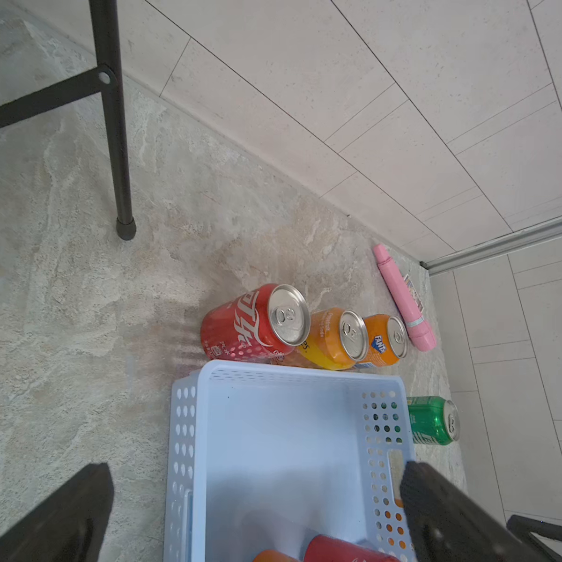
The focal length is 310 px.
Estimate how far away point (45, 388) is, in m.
0.246
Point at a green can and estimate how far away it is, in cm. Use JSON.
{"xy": [432, 410], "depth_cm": 44.1}
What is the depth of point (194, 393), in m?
0.267
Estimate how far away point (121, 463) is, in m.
0.267
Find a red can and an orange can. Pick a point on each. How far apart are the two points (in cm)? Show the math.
Red can: pixel (254, 329), depth ≈ 27.4 cm
Orange can: pixel (388, 338), depth ≈ 38.5 cm
Offset across the image ≈ 16.5 cm
Depth offset = 38.5 − 27.4 = 11.1 cm
Distance = √(offset across the image² + depth offset²) = √(16.5² + 11.1²) = 19.9 cm
